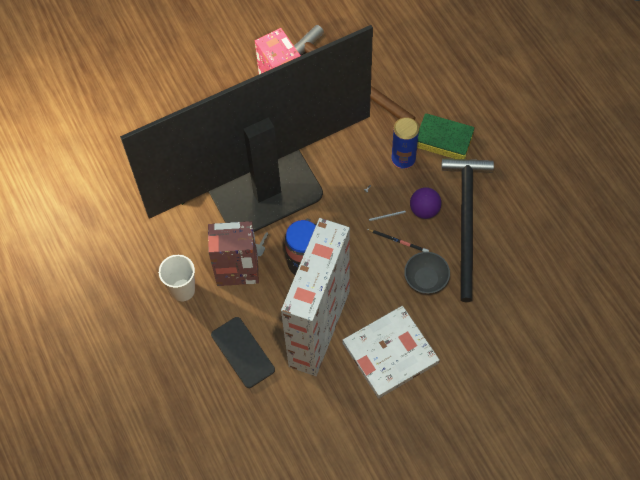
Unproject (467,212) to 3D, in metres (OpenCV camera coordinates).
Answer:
(0.312, -0.058, 2.425)

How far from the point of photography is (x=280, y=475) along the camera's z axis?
221.6 centimetres

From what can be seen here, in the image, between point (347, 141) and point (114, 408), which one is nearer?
point (114, 408)

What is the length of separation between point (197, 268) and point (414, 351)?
0.489 metres

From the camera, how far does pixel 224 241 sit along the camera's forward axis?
88.58 inches

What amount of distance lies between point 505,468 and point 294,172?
2.530ft

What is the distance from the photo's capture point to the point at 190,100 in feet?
8.499

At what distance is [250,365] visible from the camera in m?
2.306

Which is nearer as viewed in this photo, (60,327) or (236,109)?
(236,109)

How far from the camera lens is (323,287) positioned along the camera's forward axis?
2.054m

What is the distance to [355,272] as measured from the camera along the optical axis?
2398mm

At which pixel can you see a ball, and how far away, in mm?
(425,203), 2394 mm

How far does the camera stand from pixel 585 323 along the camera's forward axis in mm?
2338

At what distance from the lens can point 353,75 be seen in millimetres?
2266

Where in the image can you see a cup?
[178,276]

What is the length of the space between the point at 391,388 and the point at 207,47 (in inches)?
36.40

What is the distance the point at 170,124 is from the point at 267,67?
43.0cm

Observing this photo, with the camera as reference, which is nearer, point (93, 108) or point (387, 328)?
point (387, 328)

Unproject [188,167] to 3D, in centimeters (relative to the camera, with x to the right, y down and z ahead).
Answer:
(-25.8, -14.2, 225.3)
